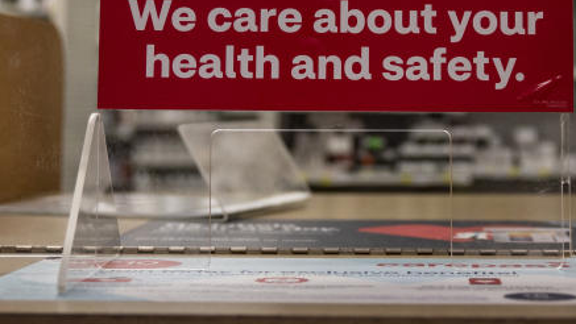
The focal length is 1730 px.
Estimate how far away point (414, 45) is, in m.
1.26
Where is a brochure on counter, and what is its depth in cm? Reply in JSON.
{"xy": [309, 283], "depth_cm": 112.7}
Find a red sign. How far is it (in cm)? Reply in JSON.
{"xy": [336, 42], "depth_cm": 126.6}
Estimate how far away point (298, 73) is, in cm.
126.2
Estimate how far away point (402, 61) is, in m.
1.26
